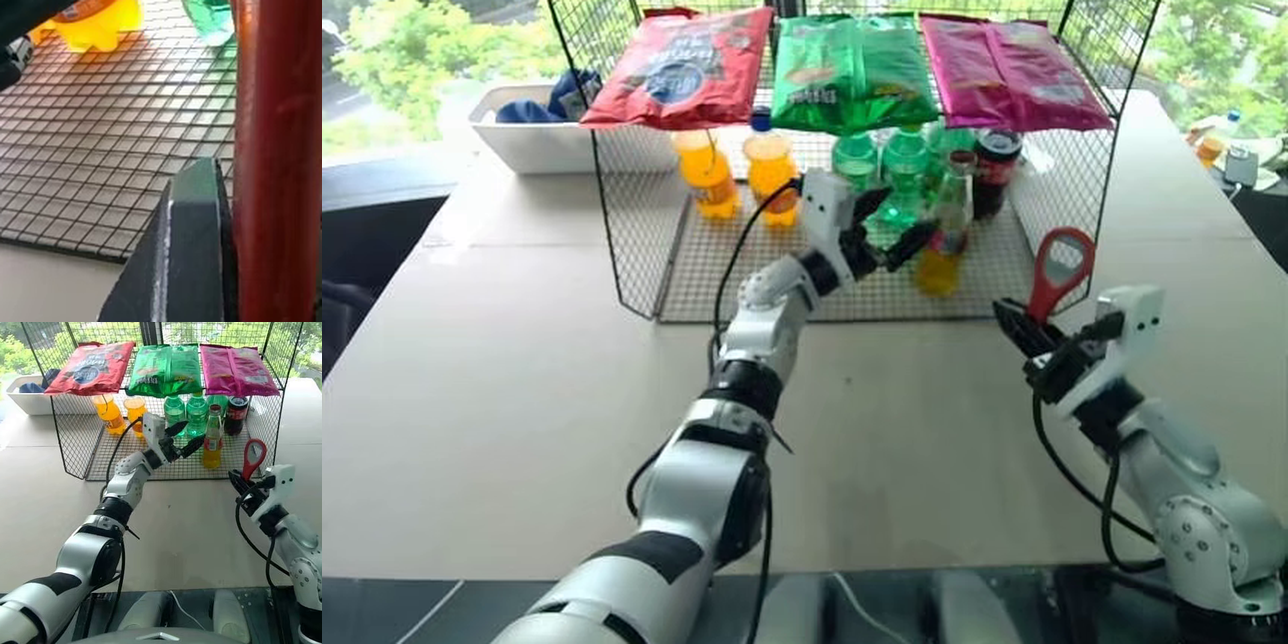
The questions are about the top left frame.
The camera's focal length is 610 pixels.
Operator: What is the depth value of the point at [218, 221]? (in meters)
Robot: It's roughly 0.074 m from the lens.
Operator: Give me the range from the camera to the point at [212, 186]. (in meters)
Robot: 0.080 m.
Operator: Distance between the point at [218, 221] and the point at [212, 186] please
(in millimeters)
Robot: About 8 mm, straight-line.
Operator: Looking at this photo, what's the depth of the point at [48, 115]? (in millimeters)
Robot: Looks like 388 mm.
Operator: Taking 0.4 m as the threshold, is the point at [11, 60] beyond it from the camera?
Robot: No.
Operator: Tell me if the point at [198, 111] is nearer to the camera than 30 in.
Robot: Yes.
